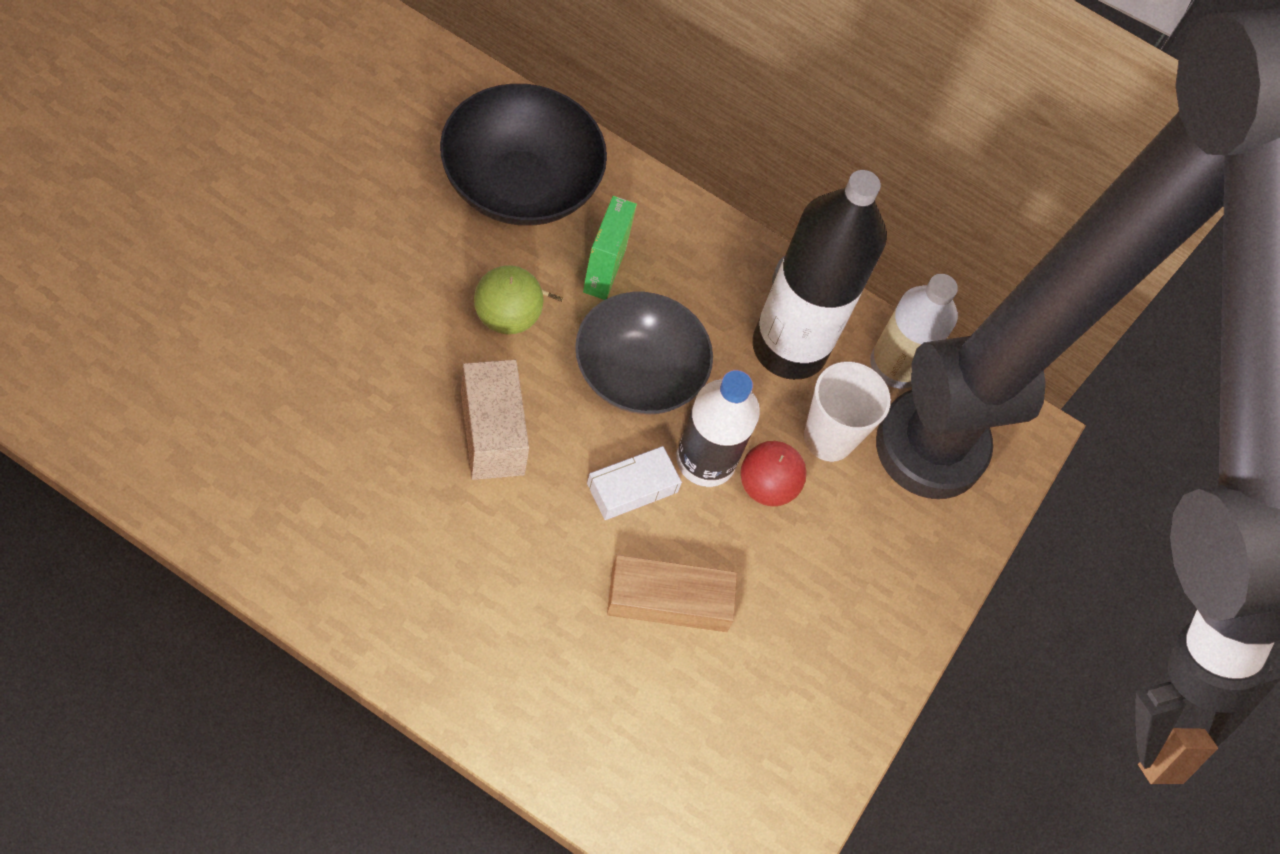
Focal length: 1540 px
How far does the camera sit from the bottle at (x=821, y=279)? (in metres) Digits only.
1.53
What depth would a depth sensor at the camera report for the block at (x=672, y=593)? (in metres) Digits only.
1.54
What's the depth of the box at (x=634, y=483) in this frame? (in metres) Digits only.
1.60
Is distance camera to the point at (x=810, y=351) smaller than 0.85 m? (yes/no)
no
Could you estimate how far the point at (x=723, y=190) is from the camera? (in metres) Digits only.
2.35
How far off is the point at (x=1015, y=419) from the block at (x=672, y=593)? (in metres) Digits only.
0.38
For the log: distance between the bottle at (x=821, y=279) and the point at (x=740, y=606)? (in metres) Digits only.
0.34
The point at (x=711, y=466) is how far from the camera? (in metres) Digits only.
1.59
